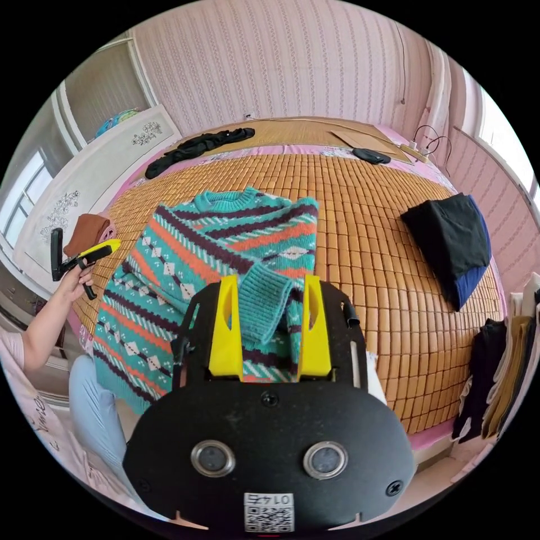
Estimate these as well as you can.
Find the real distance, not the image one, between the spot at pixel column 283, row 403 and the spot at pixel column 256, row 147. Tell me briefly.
Estimated: 97.8 centimeters.
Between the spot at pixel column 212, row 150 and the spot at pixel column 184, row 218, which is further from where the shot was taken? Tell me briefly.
I'd go with the spot at pixel column 212, row 150.
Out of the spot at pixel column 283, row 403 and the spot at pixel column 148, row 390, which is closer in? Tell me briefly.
The spot at pixel column 283, row 403 is closest.
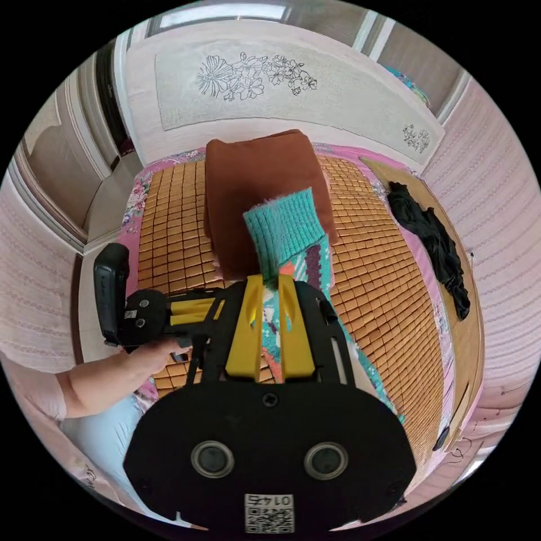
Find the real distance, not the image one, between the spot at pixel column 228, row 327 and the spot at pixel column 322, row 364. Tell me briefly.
Estimated: 4.8 centimeters.
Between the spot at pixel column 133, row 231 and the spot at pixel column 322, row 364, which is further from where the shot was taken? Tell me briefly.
I'd go with the spot at pixel column 133, row 231.
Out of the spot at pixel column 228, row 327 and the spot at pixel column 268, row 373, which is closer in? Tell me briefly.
The spot at pixel column 228, row 327 is closest.
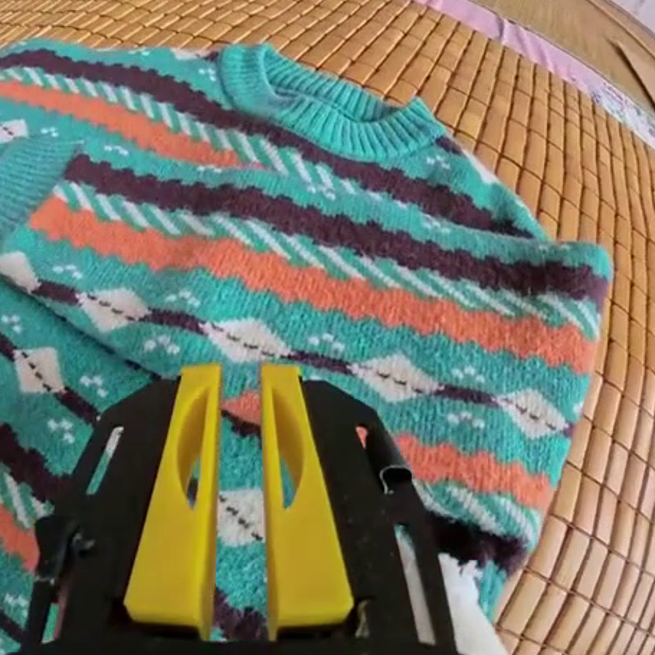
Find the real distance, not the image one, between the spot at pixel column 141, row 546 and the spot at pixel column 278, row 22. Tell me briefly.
Estimated: 58.1 centimeters.
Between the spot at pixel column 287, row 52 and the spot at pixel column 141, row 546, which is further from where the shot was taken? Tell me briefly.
I'd go with the spot at pixel column 287, row 52.
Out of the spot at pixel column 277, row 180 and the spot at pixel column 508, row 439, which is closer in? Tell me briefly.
The spot at pixel column 508, row 439 is closest.
